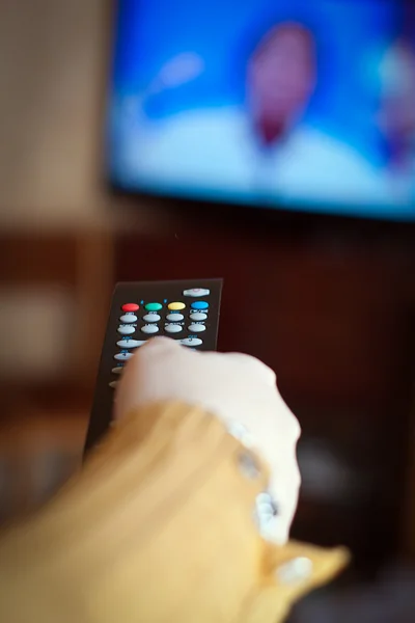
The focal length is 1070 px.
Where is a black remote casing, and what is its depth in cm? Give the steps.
Location: (141, 300)
Edges: (85, 452), (197, 279)
Size in the image = sqrt((197 - 85)^2 + (452 - 279)^2) = 206 px
Real size ≈ 8.8 cm
Depth = focal length * real size / size in the image = 1070 * 8.8 / 206 = 45.7 cm
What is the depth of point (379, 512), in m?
0.401
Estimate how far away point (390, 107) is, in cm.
60.8
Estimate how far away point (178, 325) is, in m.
0.451
